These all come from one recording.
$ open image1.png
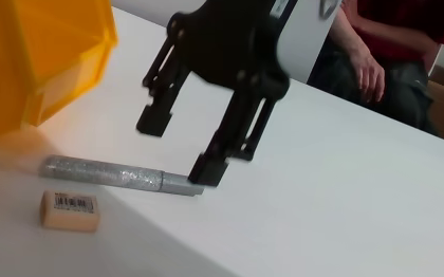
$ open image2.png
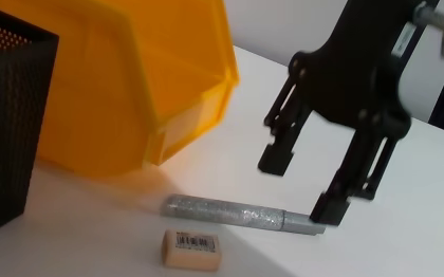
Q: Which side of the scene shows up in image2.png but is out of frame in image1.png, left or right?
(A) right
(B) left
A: B
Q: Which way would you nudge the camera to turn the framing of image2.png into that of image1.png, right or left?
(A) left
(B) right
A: B
